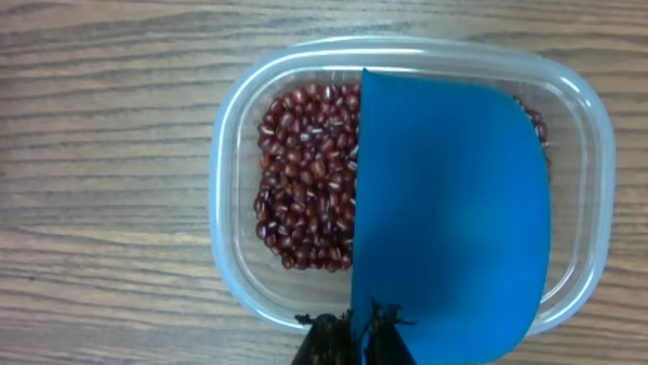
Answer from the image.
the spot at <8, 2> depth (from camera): 259 mm.
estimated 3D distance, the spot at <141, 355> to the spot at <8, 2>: 200 mm.
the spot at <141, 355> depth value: 279 mm.
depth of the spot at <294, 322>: 194 mm.
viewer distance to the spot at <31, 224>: 273 mm.
